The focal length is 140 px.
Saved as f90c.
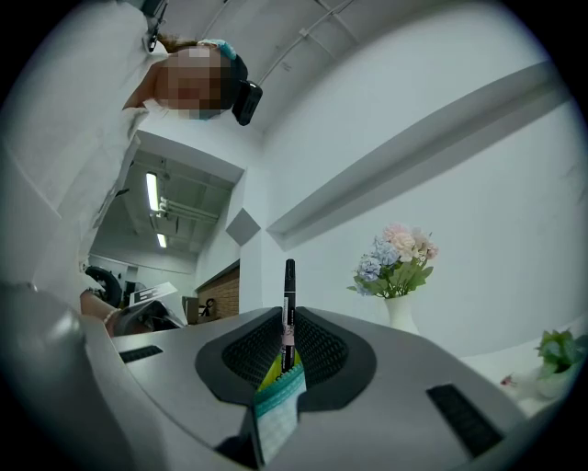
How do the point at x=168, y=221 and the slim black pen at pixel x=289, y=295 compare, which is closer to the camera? slim black pen at pixel x=289, y=295
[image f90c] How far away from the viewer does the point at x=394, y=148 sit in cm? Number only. 43.6
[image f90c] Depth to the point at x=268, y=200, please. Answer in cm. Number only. 103.4
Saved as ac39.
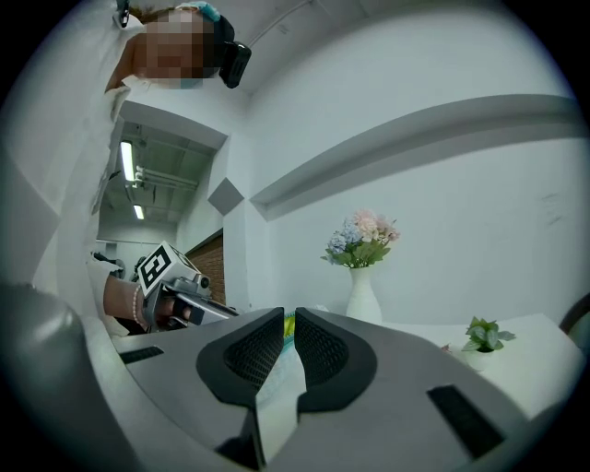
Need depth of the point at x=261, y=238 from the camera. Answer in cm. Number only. 96.3
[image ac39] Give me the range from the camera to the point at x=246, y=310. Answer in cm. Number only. 81.8
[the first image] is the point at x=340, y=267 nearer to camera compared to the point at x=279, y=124 Yes
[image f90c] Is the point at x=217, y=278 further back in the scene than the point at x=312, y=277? Yes
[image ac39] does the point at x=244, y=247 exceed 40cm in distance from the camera Yes
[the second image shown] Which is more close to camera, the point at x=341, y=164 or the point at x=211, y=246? point at x=341, y=164
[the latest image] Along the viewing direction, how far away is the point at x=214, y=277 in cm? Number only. 174.1
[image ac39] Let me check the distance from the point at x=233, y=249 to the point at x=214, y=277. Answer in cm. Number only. 108.5
